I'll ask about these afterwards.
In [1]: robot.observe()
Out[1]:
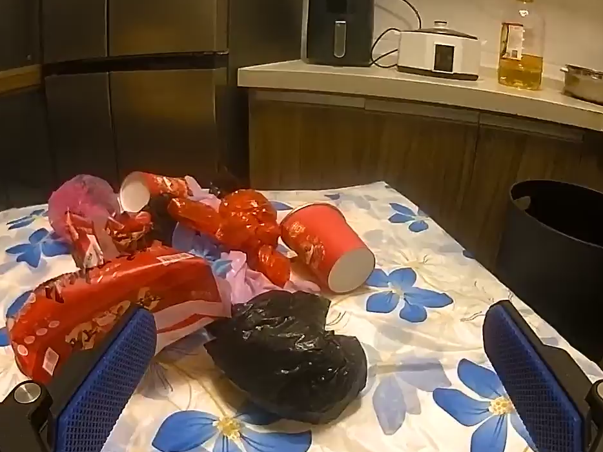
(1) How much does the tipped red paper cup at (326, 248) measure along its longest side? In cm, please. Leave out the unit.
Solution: 10.0
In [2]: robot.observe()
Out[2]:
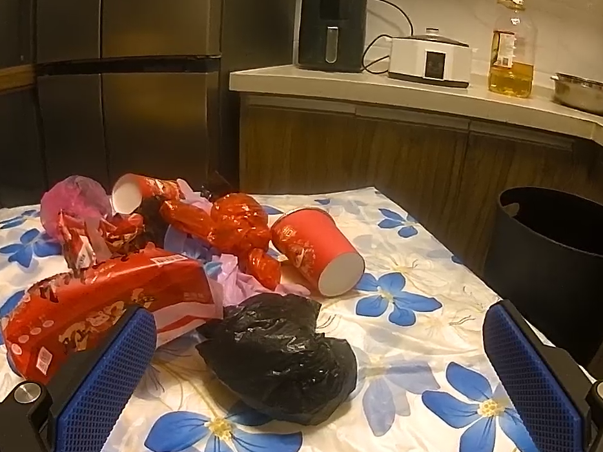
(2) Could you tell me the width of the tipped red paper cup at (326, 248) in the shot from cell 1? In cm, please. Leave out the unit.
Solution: 6.0
